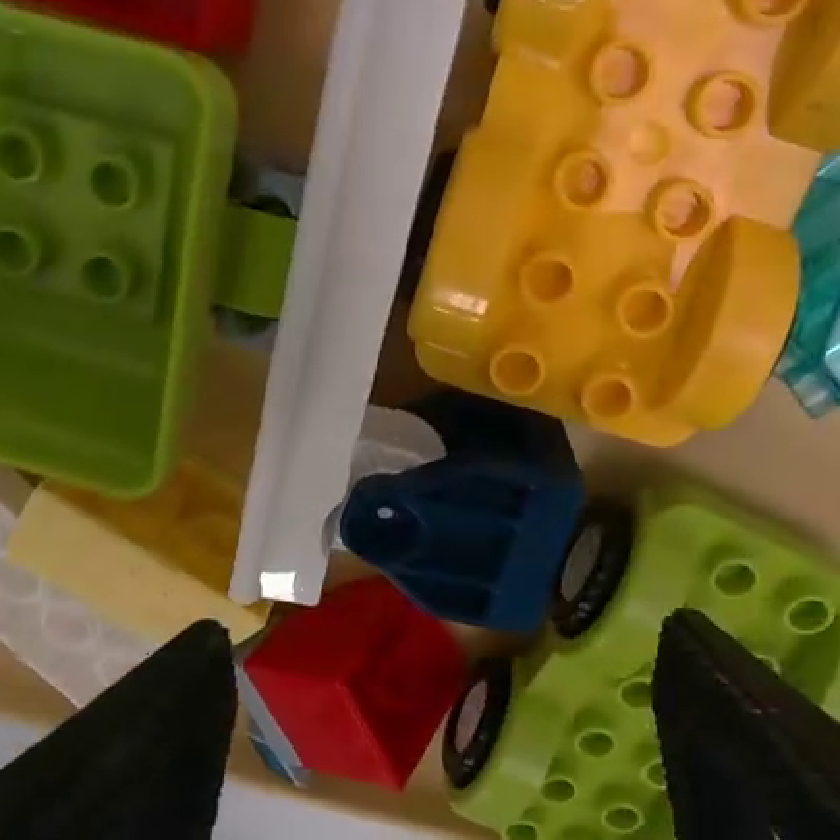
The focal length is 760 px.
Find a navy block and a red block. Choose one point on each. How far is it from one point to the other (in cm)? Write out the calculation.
Navy block: pixel (476, 520), depth ≈ 12.9 cm
Red block: pixel (362, 682), depth ≈ 15.8 cm
Offset in the image plane ≈ 4.5 cm
Depth offset = 15.8 - 12.9 = 2.9 cm
Distance = √(offset in the image plane² + depth offset²) = √(4.5² + 2.9²) = 5.4 cm
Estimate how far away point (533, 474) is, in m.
0.127
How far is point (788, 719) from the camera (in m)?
0.065
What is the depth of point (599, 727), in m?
0.157
